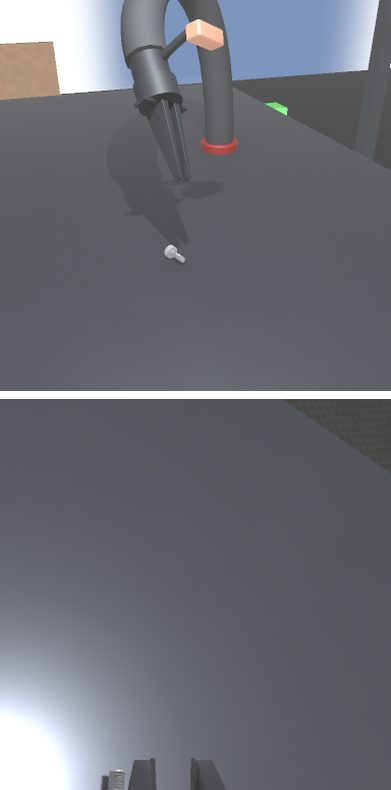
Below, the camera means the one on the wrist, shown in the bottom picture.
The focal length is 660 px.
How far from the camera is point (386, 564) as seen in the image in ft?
1.45

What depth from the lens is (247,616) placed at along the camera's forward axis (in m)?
0.38

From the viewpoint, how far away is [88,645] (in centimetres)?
32.6

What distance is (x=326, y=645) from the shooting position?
0.39 metres

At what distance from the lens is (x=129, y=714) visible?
0.32 m

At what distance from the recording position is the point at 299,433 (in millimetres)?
456
